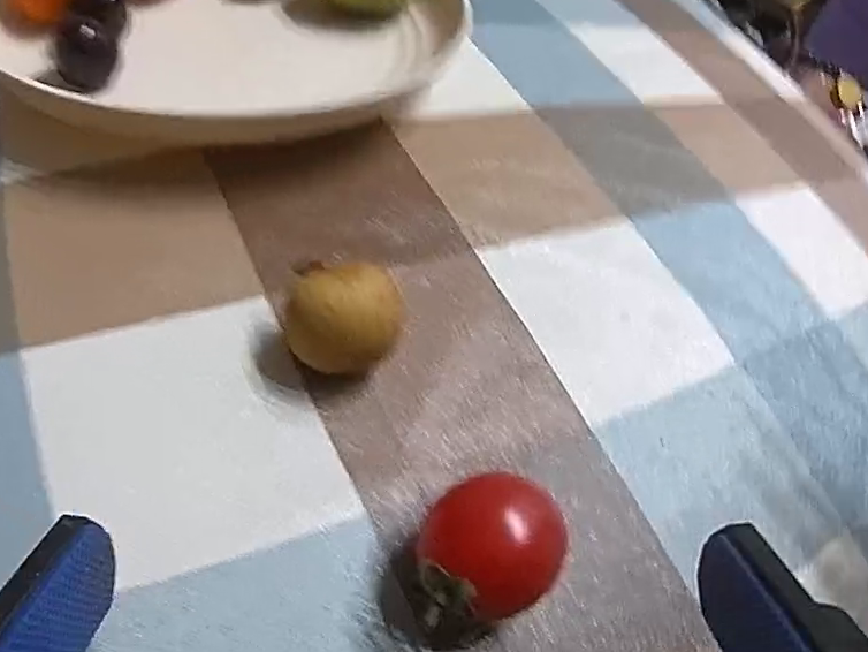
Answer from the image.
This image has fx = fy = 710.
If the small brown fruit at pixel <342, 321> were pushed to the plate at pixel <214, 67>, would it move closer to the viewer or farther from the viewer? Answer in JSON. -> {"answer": "farther"}
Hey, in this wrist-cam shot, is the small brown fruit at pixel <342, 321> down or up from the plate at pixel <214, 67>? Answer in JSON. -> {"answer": "down"}
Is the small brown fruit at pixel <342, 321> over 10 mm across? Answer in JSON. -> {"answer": true}
